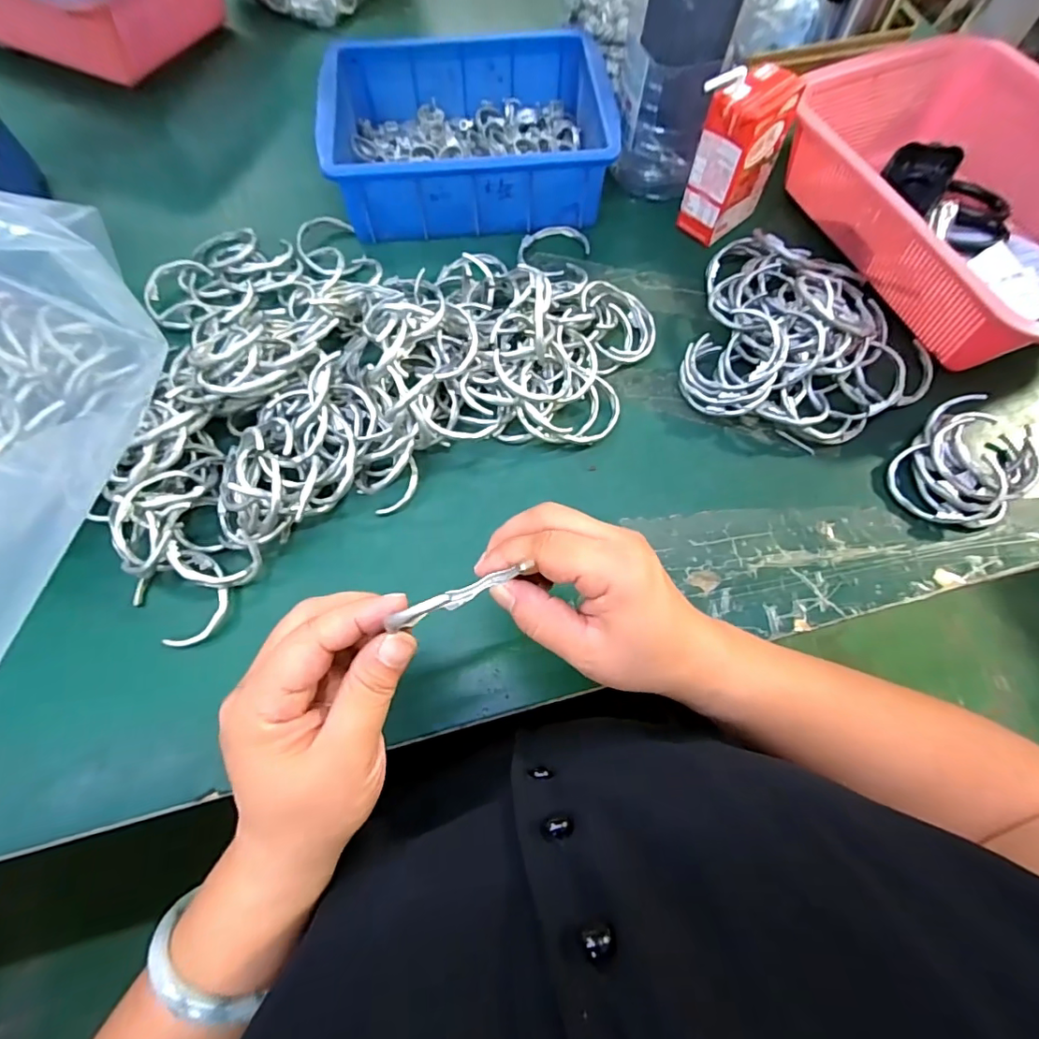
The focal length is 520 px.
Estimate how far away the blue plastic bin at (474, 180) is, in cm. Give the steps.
Edges: (315, 144), (620, 128)
Actual size: about 27.8 cm
Size in the image = sqrt((620 - 315)^2 + (144 - 128)^2) = 305 px
Depth = focal length * actual size / size in the image = 520 * 27.8 / 305 = 47.4 cm
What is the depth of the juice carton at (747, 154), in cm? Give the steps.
Edges: (772, 62), (695, 240)
Actual size: about 16.3 cm
Size in the image = sqrt((772 - 695)^2 + (240 - 62)^2) = 194 px
Depth = focal length * actual size / size in the image = 520 * 16.3 / 194 = 43.7 cm
